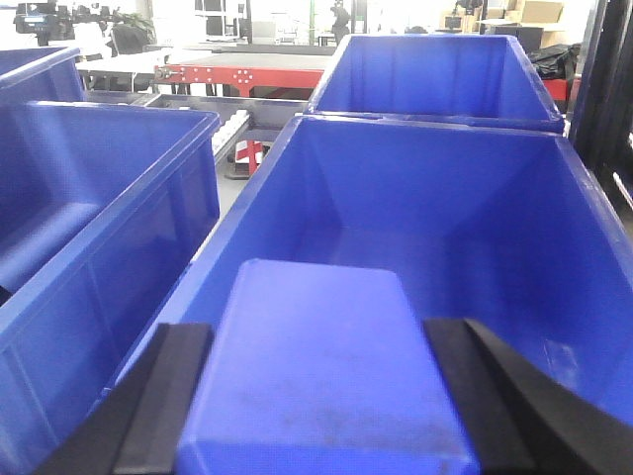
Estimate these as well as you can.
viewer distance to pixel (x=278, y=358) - 3in.
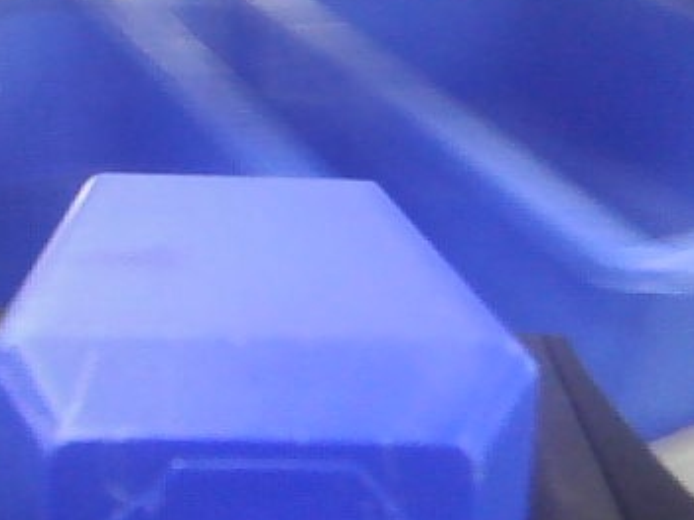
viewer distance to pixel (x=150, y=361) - 3in.
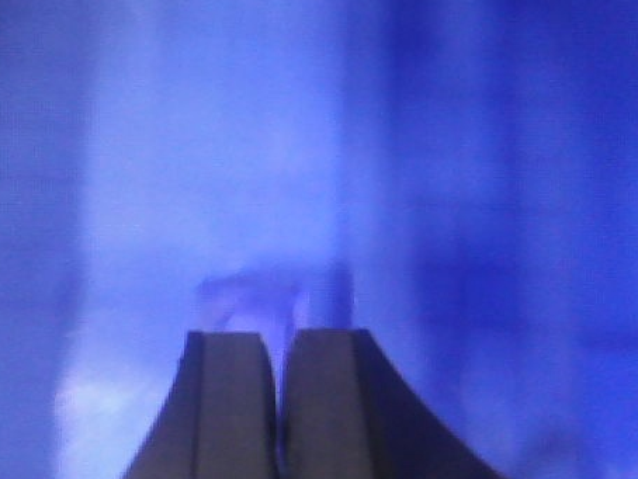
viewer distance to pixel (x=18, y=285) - 13in.
